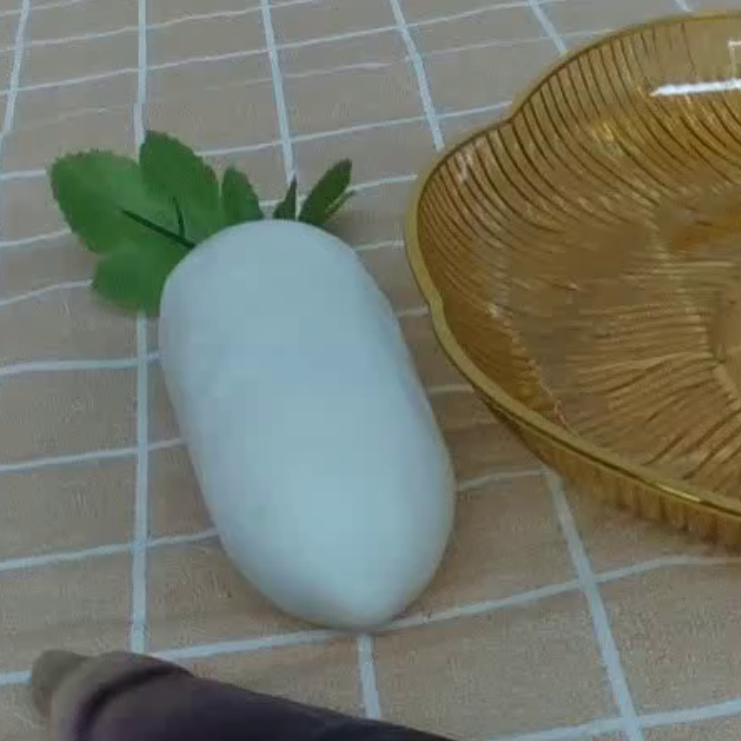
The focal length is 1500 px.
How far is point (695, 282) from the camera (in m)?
0.387
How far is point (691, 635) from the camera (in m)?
0.301
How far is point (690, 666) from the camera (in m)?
0.294
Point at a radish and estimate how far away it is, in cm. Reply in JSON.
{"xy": [309, 431], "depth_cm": 30.1}
